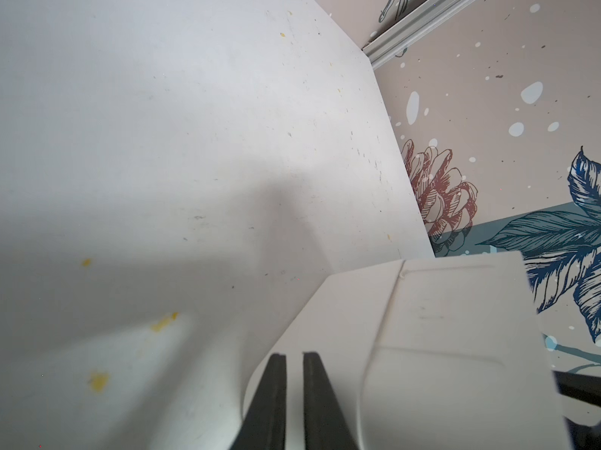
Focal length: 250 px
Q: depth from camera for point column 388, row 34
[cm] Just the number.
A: 56.5
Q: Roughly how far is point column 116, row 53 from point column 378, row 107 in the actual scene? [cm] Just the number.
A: 47.1
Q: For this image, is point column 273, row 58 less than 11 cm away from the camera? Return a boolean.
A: false
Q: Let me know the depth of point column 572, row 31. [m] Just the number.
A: 0.435
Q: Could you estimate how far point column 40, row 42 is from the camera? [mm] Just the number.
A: 92
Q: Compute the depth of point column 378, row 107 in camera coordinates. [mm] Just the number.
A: 495
